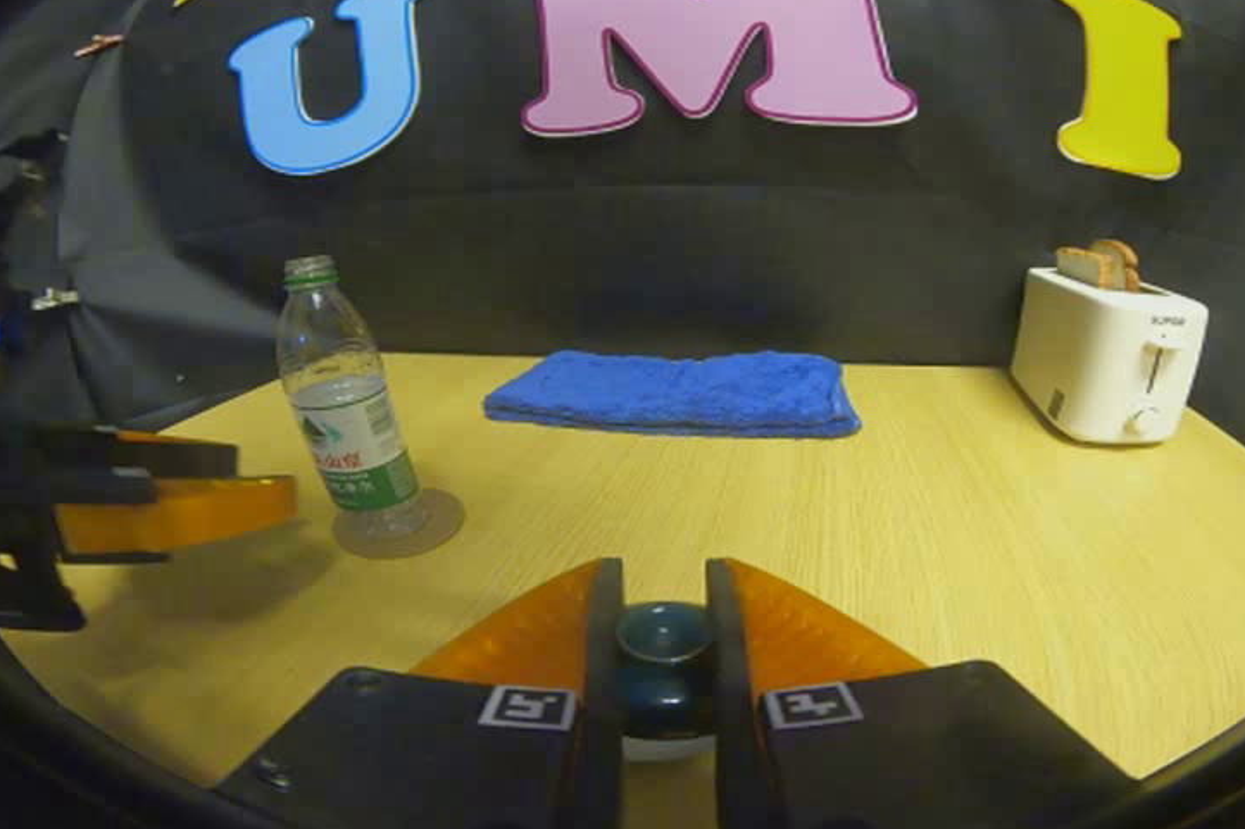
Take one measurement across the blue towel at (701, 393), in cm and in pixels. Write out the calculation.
Physical size ≈ 33.9 cm
Endpoints: (494, 392), (845, 395)
Size in pixels = √((845 − 494)² + (395 − 392)²) = 351 px
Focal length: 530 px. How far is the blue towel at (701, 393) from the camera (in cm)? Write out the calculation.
Distance = focal length × physical size / size in pixels = 530 × 33.9 / 351 = 51.2 cm
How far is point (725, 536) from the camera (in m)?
0.313
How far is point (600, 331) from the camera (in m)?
0.602
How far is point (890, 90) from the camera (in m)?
0.360
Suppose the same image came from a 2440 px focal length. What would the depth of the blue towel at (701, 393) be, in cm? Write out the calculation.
Distance = focal length × physical size / size in pixels = 2440 × 33.9 / 351 = 235.7 cm
